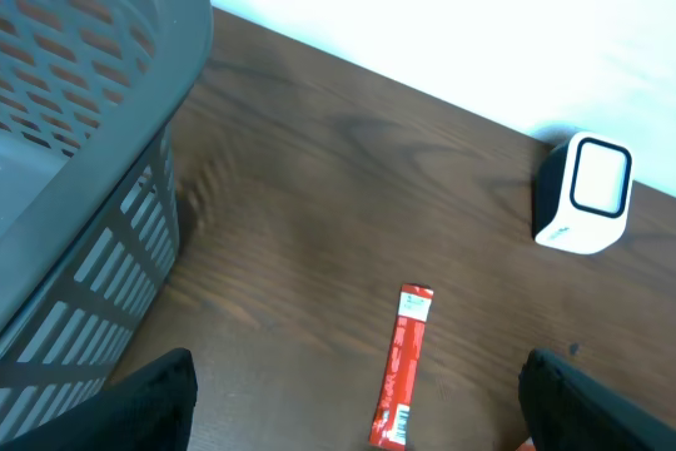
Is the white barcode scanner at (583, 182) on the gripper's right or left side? Right.
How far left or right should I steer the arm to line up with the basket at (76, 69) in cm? Looks like 17.3 centimetres left.
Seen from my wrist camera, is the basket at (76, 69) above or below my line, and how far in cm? Shift 5.0 centimetres up to line up.
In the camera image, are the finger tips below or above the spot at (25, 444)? The finger tips appear above the spot at (25, 444) in the camera image.
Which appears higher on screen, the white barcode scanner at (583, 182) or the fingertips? In the picture, the white barcode scanner at (583, 182) appears higher than the fingertips.
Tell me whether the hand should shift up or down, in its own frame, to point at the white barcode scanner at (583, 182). Move down.
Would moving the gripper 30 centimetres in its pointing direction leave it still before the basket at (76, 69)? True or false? False
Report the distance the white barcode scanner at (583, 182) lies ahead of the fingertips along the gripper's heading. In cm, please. The white barcode scanner at (583, 182): 35.9 centimetres.
